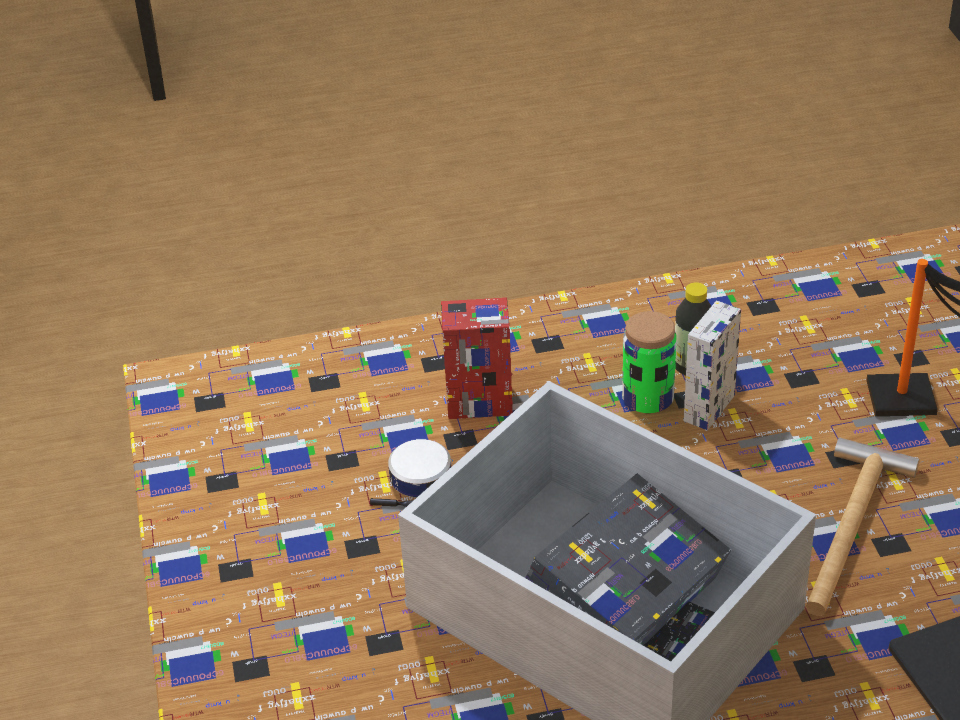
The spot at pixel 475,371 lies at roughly 2.5 m from the camera.
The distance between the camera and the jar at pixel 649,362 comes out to 2.4 m.
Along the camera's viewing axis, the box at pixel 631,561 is 2.2 m out.
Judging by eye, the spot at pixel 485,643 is 2.2 m from the camera.
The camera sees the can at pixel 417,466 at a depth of 2.4 m.
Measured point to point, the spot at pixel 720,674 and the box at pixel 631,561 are 0.2 m apart.
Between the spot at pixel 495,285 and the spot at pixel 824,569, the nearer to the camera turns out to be the spot at pixel 824,569.
